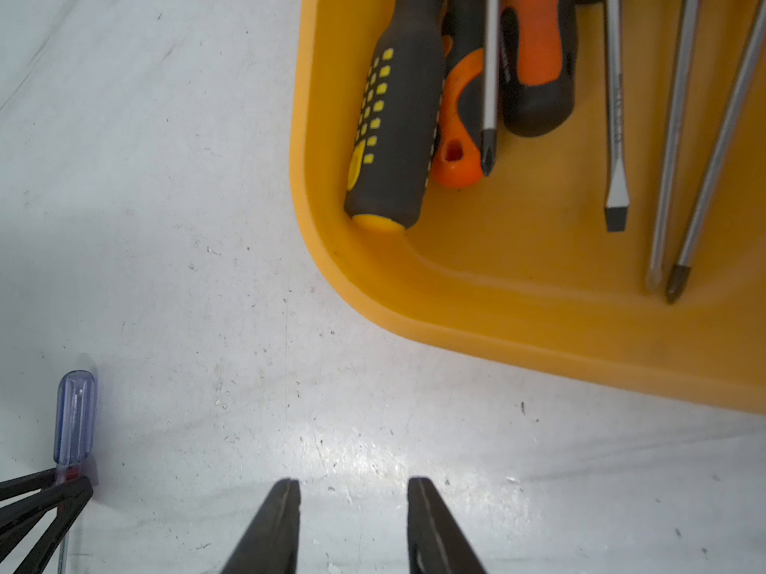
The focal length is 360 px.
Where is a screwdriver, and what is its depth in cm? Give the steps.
Pixel: (396, 131)
Edges: (363, 95), (438, 110)
Apparent span = sqrt((438 - 363)^2 + (110 - 95)^2) = 76 px
Actual span: about 2.6 cm
Depth = focal length * actual span / apparent span = 360 * 2.6 / 76 = 12.3 cm
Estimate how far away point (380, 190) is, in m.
0.116
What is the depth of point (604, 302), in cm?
13.4
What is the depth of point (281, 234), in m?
0.188
